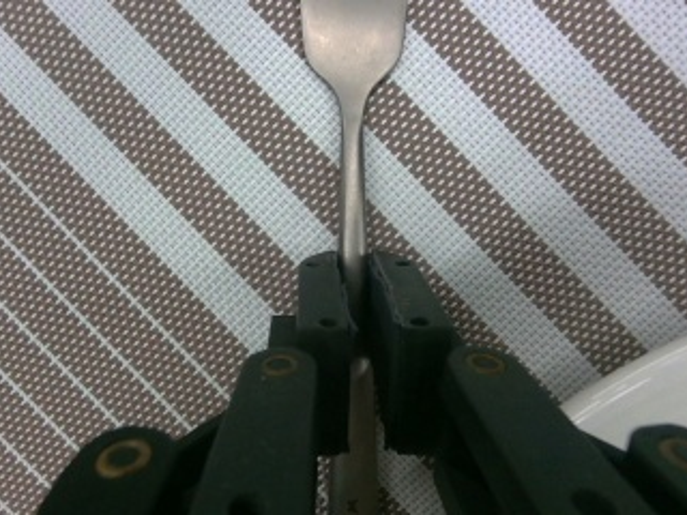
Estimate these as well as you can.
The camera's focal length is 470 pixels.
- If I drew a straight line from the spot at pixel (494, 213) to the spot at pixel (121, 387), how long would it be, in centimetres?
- Around 10.2 cm
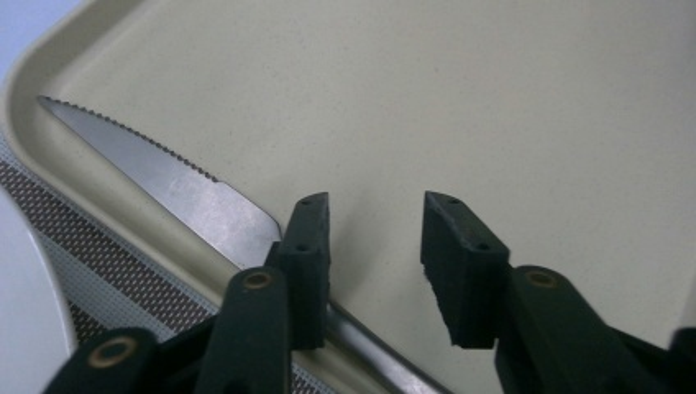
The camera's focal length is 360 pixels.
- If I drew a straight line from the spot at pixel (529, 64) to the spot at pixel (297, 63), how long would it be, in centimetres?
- Around 10.7 cm
